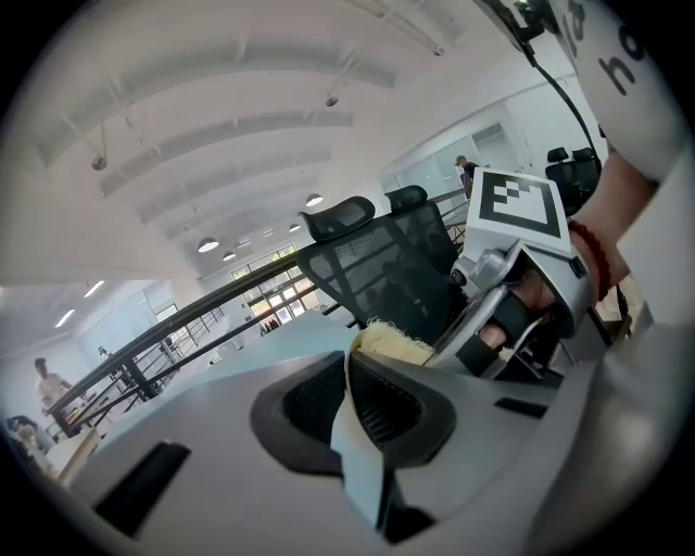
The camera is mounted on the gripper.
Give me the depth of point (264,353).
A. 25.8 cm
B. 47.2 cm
B. 47.2 cm
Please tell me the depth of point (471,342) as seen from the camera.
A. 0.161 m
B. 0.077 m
B. 0.077 m
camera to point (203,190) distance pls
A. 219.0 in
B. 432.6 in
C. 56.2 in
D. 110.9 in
D. 110.9 in
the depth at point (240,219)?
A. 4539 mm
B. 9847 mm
A. 4539 mm
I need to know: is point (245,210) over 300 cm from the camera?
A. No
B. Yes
B. Yes
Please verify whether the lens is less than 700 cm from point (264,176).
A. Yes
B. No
A. Yes
